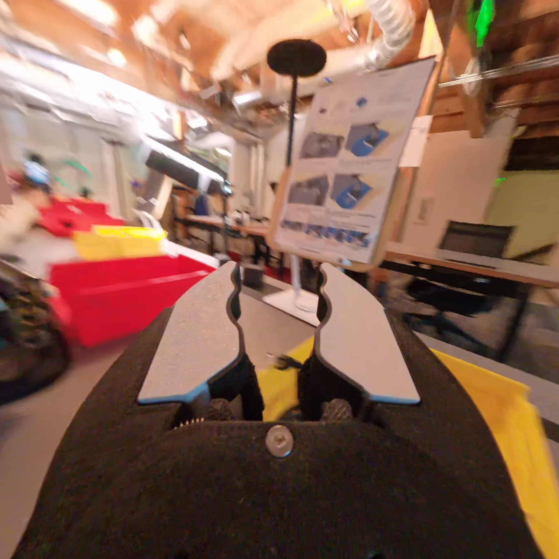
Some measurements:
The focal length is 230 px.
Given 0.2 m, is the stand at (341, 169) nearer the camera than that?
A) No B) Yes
A
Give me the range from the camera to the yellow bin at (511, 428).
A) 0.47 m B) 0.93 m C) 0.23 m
C
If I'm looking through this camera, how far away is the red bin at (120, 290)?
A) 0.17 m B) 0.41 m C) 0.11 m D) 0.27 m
B
